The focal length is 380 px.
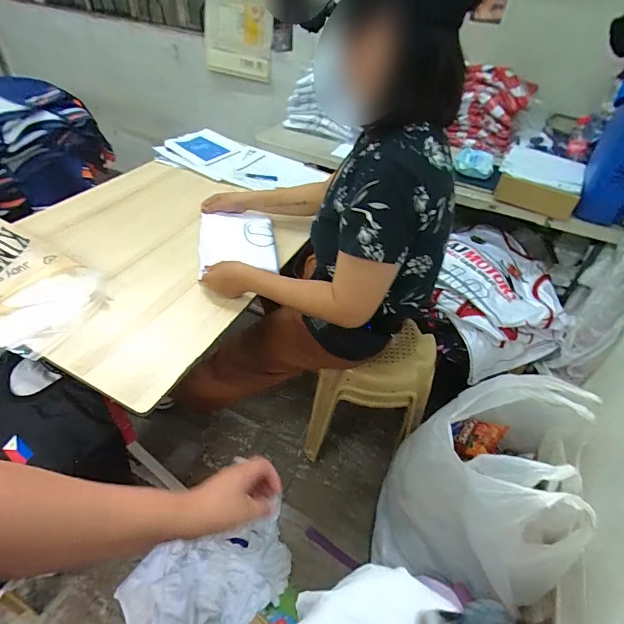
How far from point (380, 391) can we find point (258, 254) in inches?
18.00

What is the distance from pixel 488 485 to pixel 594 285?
0.796m

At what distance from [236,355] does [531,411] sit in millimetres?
818

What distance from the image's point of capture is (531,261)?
117.6cm

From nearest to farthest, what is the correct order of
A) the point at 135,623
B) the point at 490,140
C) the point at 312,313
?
the point at 312,313 → the point at 135,623 → the point at 490,140

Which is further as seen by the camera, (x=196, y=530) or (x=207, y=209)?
(x=207, y=209)

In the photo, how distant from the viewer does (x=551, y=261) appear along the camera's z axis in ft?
4.446

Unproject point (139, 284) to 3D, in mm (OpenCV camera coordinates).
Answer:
(-392, -62, 868)

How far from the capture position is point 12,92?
1.199 metres

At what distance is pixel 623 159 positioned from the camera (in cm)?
93.2

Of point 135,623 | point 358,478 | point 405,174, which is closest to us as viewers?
point 405,174

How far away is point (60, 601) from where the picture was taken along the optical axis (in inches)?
37.41

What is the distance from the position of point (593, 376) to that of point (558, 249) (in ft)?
1.738

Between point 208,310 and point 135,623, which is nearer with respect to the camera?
point 208,310

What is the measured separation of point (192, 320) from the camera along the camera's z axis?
0.786m

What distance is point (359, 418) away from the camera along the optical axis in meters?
1.335

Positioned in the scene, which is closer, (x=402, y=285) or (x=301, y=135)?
(x=402, y=285)

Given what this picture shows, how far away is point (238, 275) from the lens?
31.57 inches

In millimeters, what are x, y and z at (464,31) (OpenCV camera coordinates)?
(494, -908, 1238)

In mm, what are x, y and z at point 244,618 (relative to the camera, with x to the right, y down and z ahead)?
(-157, 719, 898)

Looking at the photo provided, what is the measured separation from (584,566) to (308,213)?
3.185ft

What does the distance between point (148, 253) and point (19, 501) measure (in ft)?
2.226

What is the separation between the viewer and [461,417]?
33.26 inches
